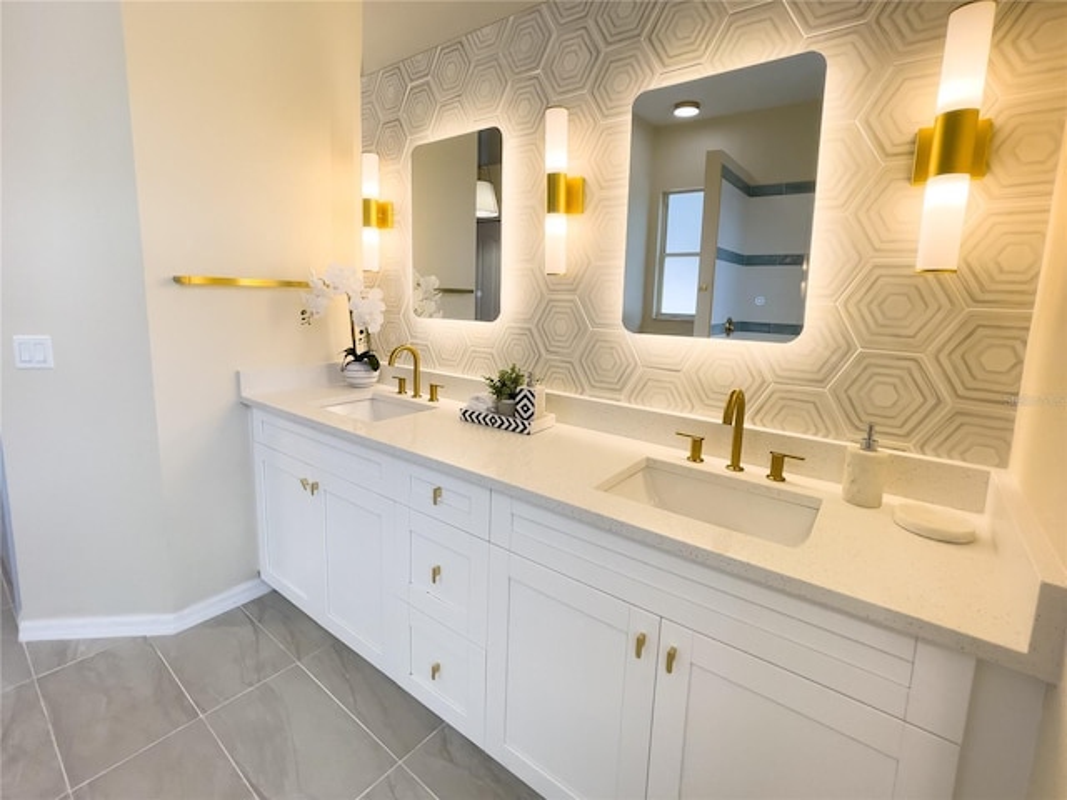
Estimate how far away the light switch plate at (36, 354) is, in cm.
173.7
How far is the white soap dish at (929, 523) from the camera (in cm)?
105.5
